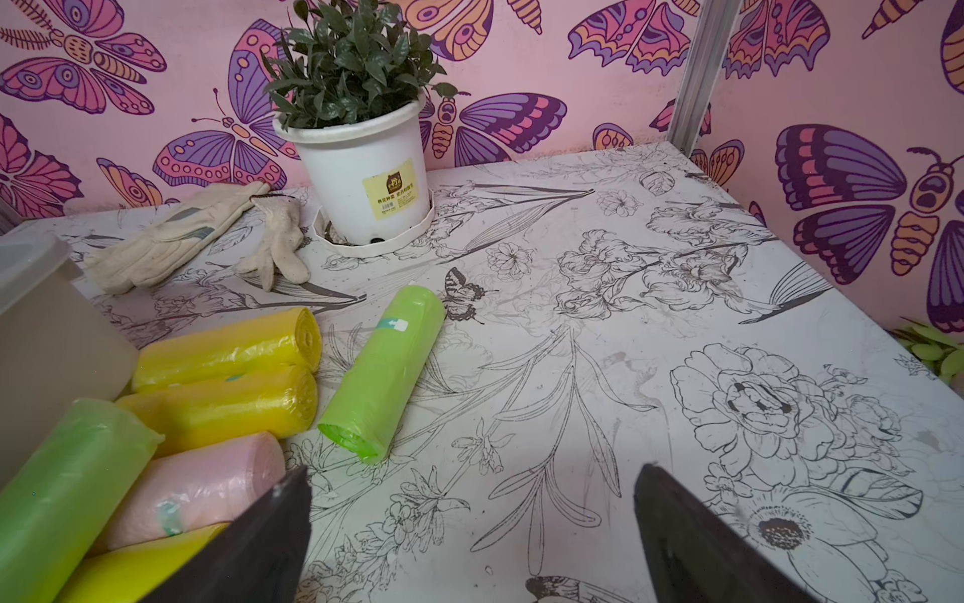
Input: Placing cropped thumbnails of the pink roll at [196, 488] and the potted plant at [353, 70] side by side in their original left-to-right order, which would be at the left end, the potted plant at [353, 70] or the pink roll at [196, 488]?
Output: The pink roll.
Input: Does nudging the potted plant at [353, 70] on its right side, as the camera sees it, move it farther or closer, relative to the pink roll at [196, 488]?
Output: Closer.
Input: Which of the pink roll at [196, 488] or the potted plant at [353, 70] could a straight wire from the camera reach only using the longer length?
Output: The potted plant.
